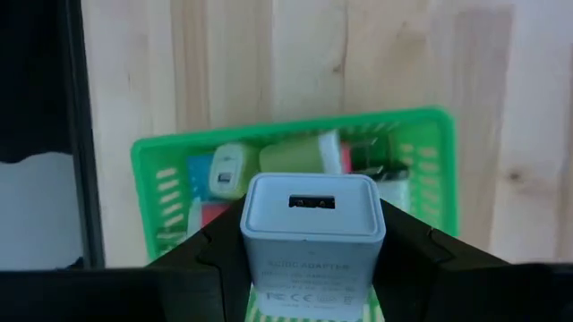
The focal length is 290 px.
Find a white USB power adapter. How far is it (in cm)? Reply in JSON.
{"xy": [313, 227], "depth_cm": 7.4}
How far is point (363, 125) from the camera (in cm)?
13.4
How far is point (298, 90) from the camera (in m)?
0.189
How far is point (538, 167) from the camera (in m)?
0.168
